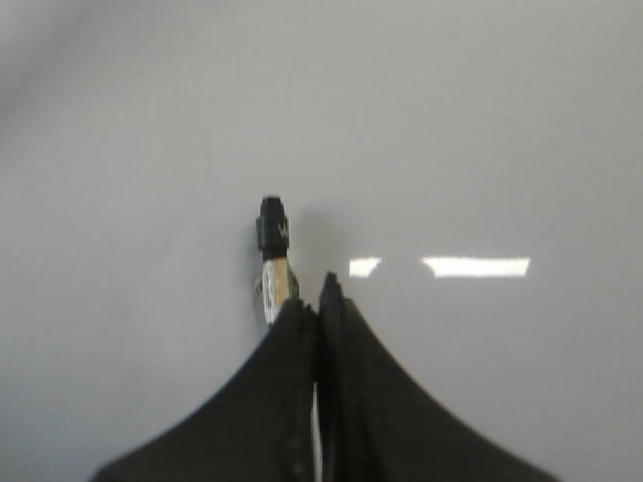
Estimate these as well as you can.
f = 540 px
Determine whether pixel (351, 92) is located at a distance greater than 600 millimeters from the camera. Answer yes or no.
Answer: No
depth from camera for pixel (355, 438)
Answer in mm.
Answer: Roughly 75 millimeters from the viewpoint.
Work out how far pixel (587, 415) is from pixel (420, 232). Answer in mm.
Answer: Looks like 161 millimeters.
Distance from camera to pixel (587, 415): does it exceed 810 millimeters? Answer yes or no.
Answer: No
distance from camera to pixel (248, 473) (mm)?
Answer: Approximately 57 millimeters.
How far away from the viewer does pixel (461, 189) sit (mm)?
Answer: Around 390 millimeters.
